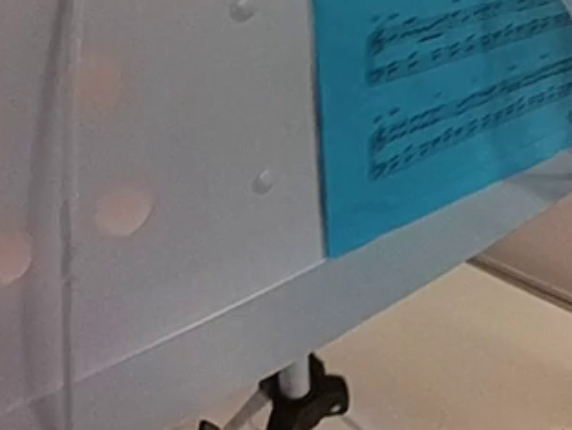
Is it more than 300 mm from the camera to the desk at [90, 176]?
No
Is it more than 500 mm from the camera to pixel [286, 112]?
No
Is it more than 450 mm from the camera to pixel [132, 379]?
No
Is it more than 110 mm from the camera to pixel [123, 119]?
Yes
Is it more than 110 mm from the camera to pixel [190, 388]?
Yes
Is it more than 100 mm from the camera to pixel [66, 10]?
Yes
